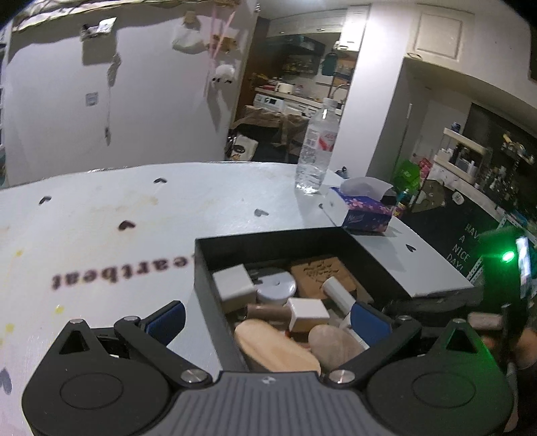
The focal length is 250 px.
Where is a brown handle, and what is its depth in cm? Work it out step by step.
Pixel: (265, 312)
Opposite edges: (246, 311), (291, 314)
Apparent size = √((291 - 246)² + (314 - 311)²) = 45 px
Physical size ≈ 4.3 cm
Distance from the camera = focal length × physical size / apparent size = 250 × 4.3 / 45 = 23.9 cm
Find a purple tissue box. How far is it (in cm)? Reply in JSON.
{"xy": [366, 214], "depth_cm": 44.1}
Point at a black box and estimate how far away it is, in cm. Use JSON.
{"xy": [273, 249], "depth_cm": 29.3}
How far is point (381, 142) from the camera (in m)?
1.528
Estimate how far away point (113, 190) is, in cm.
40.7
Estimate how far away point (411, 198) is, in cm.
154.7
